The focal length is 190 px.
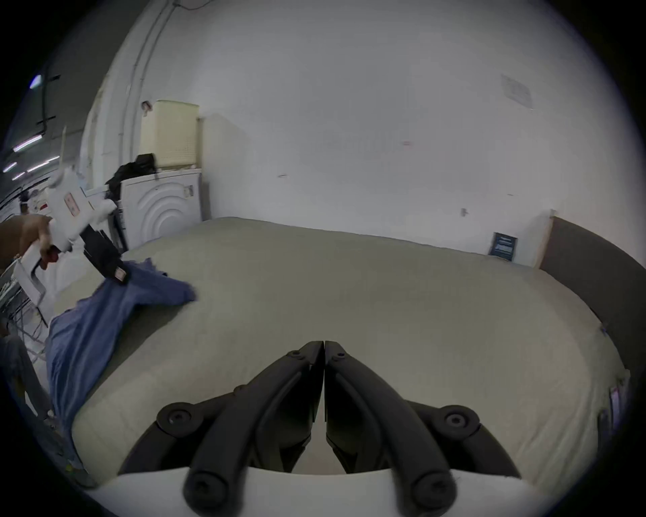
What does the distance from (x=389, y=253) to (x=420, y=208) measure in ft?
1.140

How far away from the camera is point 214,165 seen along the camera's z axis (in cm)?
108.8

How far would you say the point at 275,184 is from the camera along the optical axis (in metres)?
1.014

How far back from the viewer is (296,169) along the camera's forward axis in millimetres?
945

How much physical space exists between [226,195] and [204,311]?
1063 millimetres

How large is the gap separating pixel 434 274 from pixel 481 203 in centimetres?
57.7

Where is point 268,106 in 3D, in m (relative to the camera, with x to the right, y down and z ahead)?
(-0.310, -0.871, 0.841)

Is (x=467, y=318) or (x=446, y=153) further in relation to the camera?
(x=446, y=153)

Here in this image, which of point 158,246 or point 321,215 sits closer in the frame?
point 158,246

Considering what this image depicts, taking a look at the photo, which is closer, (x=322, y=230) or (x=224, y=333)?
(x=224, y=333)

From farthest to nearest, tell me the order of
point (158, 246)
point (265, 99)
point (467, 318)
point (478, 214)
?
1. point (265, 99)
2. point (478, 214)
3. point (158, 246)
4. point (467, 318)

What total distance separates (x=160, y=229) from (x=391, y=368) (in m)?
1.234

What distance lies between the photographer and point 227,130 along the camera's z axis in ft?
3.168

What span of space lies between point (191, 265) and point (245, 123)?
949mm

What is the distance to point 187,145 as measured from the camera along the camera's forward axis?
92.5 centimetres

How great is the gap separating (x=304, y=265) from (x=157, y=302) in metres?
0.395

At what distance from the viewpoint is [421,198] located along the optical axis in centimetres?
81.1

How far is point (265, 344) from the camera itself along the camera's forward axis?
0.908 ft

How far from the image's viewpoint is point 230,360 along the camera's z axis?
0.781 feet

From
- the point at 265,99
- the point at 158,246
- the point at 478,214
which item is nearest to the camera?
the point at 158,246

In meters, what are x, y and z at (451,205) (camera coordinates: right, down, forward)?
(0.624, -0.258, 0.772)

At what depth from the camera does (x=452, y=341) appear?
0.919 feet

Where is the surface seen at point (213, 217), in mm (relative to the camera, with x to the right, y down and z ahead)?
(-819, -308, 1253)
